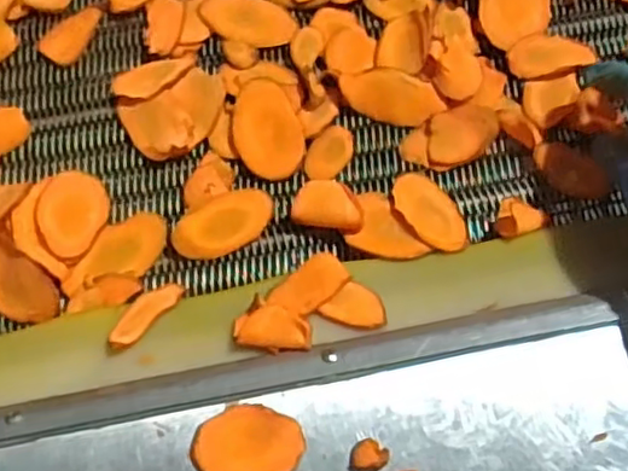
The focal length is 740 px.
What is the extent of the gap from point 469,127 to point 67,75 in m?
0.277

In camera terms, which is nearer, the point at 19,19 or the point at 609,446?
the point at 609,446

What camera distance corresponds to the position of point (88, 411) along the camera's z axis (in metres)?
0.381

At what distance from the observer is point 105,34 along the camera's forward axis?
530mm

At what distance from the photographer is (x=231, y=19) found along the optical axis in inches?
20.68

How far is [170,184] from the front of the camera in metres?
0.486

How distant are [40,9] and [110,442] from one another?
0.325 m

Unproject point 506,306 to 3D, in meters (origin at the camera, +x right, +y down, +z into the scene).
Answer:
(0.103, 0.038, 0.392)

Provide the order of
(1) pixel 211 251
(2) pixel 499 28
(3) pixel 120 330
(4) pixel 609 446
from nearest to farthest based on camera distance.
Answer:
1. (4) pixel 609 446
2. (3) pixel 120 330
3. (1) pixel 211 251
4. (2) pixel 499 28

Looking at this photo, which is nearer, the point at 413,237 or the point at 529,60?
the point at 413,237

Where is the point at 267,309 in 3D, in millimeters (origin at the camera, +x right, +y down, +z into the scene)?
(-25, 40, 398)

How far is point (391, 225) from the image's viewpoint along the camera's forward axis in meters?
0.455

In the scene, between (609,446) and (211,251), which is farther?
(211,251)

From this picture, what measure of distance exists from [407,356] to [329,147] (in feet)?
0.551

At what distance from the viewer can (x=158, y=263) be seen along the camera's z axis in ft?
1.515

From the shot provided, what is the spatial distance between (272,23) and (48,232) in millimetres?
207

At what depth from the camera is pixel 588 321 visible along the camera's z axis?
37.6 cm

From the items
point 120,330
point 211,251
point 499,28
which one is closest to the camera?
point 120,330

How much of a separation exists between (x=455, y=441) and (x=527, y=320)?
74 millimetres

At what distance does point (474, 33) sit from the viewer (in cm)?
51.4

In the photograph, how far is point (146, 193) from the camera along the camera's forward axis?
0.484 m

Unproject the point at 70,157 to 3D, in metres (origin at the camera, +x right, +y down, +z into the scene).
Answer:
(-0.160, -0.051, 0.497)

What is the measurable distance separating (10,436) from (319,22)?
0.326 meters
